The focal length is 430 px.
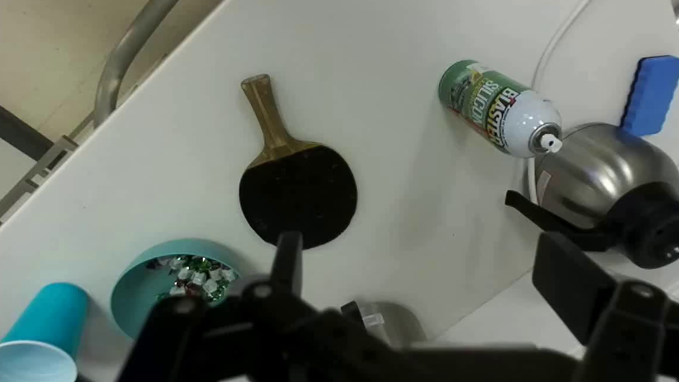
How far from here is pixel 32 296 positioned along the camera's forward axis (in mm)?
576

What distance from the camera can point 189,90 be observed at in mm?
486

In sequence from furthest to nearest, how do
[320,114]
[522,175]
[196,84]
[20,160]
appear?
1. [20,160]
2. [522,175]
3. [320,114]
4. [196,84]

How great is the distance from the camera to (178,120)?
50.0 cm

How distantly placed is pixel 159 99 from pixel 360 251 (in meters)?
0.35

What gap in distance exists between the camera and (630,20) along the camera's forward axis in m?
0.56

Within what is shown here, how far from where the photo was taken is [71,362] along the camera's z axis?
0.51 meters

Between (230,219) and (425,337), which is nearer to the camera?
(230,219)

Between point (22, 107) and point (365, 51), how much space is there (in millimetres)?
1293

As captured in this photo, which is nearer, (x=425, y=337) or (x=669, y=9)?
(x=669, y=9)

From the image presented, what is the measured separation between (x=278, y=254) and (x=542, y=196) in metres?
0.56

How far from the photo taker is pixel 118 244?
0.56m

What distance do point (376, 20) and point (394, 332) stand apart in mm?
443

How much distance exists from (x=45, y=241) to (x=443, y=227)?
542mm

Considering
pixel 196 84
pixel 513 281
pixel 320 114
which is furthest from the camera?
pixel 513 281

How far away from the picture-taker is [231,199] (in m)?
0.57

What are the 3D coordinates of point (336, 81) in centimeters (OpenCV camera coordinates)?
(-0.4, -13.0, 51.7)

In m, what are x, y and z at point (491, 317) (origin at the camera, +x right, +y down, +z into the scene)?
(0.278, 0.232, 0.789)

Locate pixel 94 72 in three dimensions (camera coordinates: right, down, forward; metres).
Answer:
(-0.745, -0.360, 1.323)

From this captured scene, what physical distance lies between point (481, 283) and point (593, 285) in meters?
0.66

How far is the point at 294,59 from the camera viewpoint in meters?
0.49

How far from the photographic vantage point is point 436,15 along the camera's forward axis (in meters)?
0.50

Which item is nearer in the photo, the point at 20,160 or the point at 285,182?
the point at 285,182
